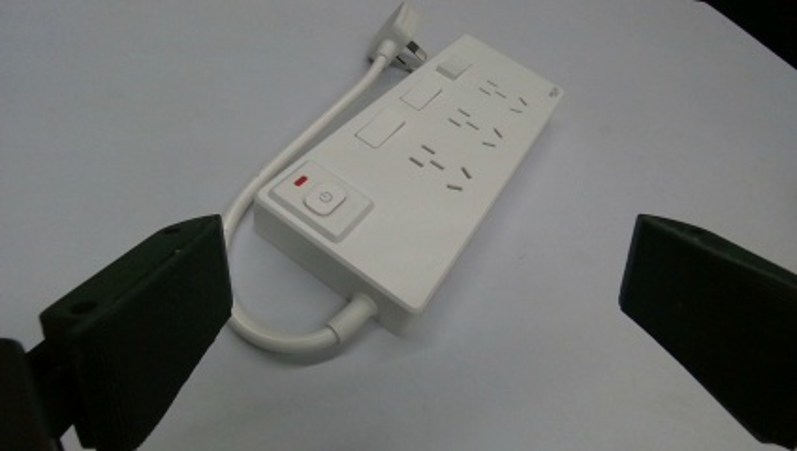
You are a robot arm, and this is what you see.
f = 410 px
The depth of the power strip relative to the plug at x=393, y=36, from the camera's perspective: closer.
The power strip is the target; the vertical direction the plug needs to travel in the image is down.
